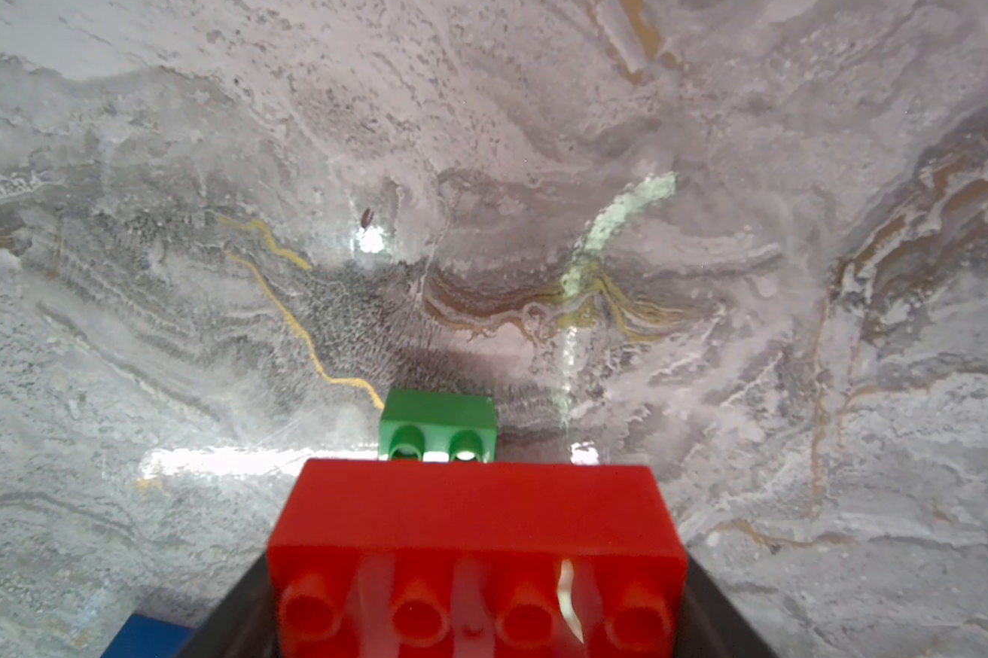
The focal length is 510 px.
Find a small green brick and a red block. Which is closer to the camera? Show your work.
Small green brick: at (439, 431), depth ~ 13.7 cm
Red block: at (477, 513), depth ~ 8.1 cm
Compare the depths: 8.1 < 13.7
Answer: red block
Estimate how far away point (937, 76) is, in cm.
13.8
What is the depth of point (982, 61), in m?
0.137
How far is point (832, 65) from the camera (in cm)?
13.7
